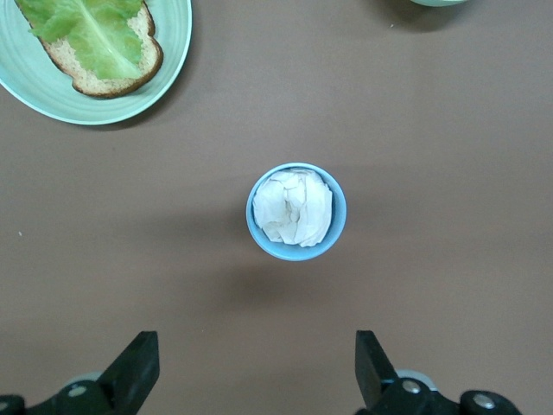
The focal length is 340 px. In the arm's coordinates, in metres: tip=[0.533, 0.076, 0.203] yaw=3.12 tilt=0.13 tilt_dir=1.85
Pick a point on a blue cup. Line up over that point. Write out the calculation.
Blue cup: at (289, 252)
Spot straight below the gripper: (262, 228)
Offset right in the picture ≈ 0.023 m
Offset up in the picture ≈ 0.001 m
Picture right, in the arm's axes = (cos(yaw), sin(yaw)) = (cos(3.12), sin(3.12)) = (-1.000, 0.022)
Picture up, in the arm's axes = (-sin(yaw), cos(yaw)) = (-0.022, -1.000)
Move = offset right * picture right + offset up * picture up = 0.023 * (-1.000, 0.022) + 0.001 * (-0.022, -1.000) = (-0.023, 0.000) m
Goal = tip + move = (0.533, 0.076) + (-0.023, 0.000) = (0.510, 0.076) m
Distance to move = sqrt((-0.023)^2 + 0.000^2) = 0.023 m
Lined up to begin with (within 0.02 m)? 0.023 >= 0.02, so no
